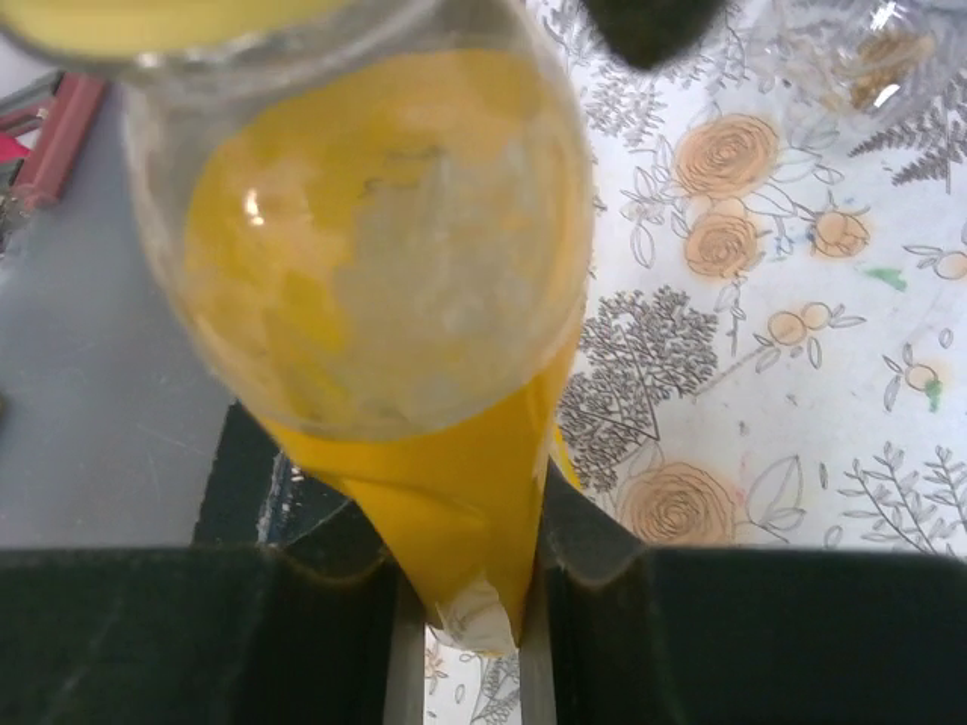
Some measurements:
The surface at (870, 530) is 0.0 centimetres above the table.
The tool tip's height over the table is 8.8 centimetres.
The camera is 21.6 centimetres above the table.
